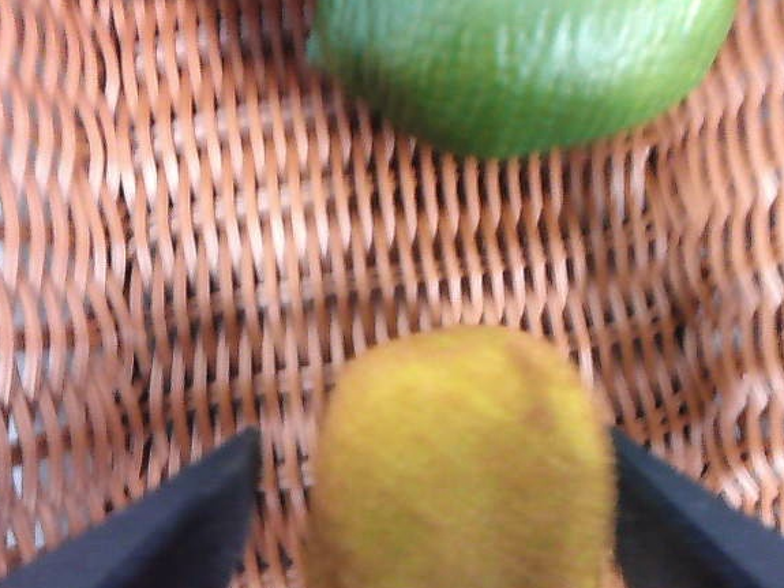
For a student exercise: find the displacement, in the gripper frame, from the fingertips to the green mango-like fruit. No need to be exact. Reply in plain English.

From the current fingertip position, the green mango-like fruit is reached by moving 2 cm right, 7 cm up and 1 cm forward.

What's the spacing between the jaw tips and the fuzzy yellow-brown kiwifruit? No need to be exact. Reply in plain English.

The gap between the jaw tips and the fuzzy yellow-brown kiwifruit is about 3 cm.

